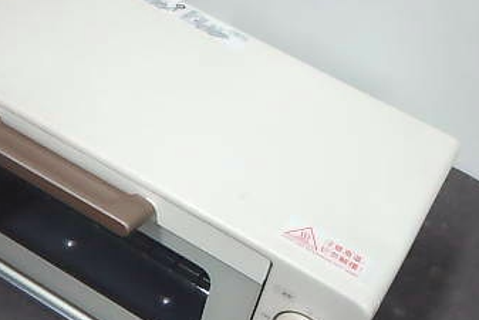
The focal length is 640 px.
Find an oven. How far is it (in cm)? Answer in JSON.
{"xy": [211, 91], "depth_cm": 46.2}
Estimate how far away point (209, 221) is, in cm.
37.5
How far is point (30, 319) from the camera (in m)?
0.526
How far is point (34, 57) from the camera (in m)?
0.438
